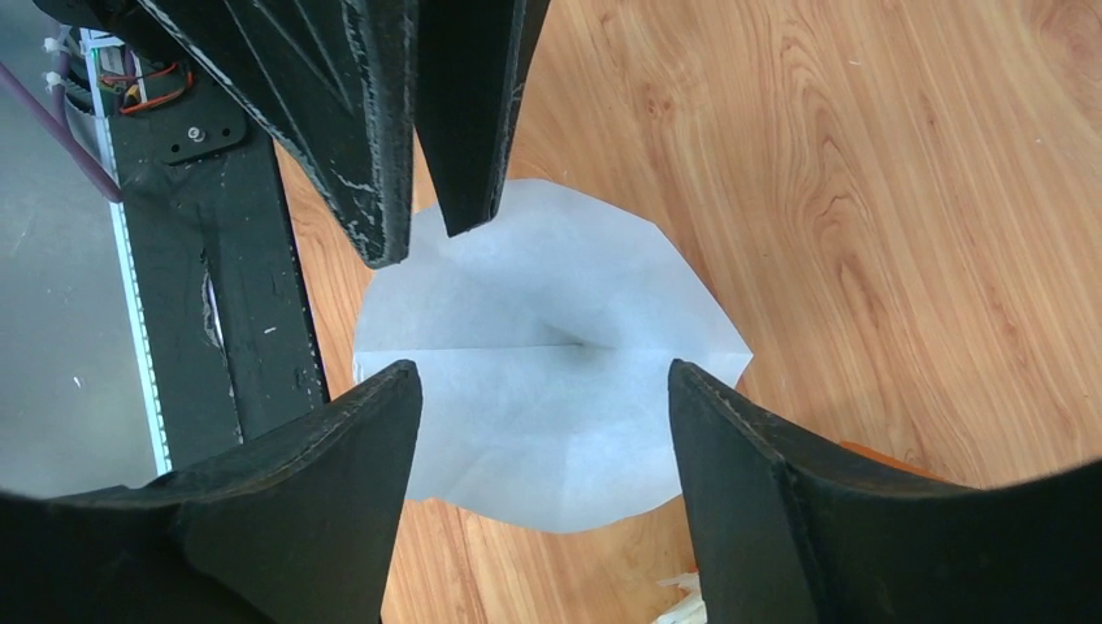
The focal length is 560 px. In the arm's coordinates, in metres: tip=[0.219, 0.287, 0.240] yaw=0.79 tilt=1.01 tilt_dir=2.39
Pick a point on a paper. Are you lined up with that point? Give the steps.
Paper: at (525, 402)
Where the gripper would land, going straight down: (557, 380)
Offset right in the picture: about -0.004 m
Offset up in the picture: about -0.008 m
Picture right, in the arm's axes = (cos(yaw), sin(yaw)) = (cos(0.79), sin(0.79)) = (0.704, 0.710)
Picture up, in the arm's axes = (-sin(yaw), cos(yaw)) = (-0.710, 0.704)
Move = offset right * picture right + offset up * picture up = -0.004 * (0.704, 0.710) + (-0.008) * (-0.710, 0.704) = (0.003, -0.008) m
Target = tip + move = (0.219, 0.287) + (0.003, -0.008) = (0.222, 0.279) m
Distance to move = sqrt(0.003^2 + (-0.008)^2) = 0.009 m
Lined up (within 0.02 m)? 0.009 < 0.02, so yes
